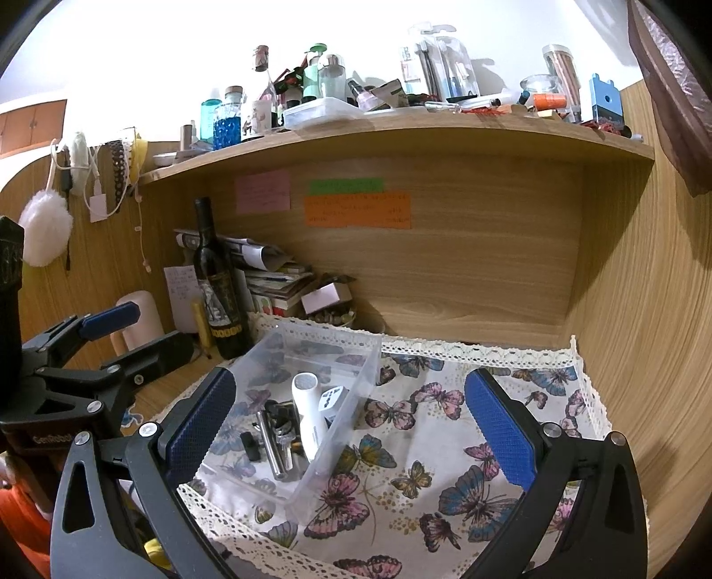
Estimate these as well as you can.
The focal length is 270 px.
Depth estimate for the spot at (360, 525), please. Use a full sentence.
The z-distance from the camera to the spot at (360, 525) is 7.5 in.

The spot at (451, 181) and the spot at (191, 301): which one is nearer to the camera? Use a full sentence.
Between the spot at (451, 181) and the spot at (191, 301), the one that comes first in depth is the spot at (451, 181).

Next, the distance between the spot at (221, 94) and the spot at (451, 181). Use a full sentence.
distance from the spot at (221, 94) to the spot at (451, 181) is roughly 18.0 in

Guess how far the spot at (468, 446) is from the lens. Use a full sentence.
The camera sees the spot at (468, 446) at a depth of 10.5 in.

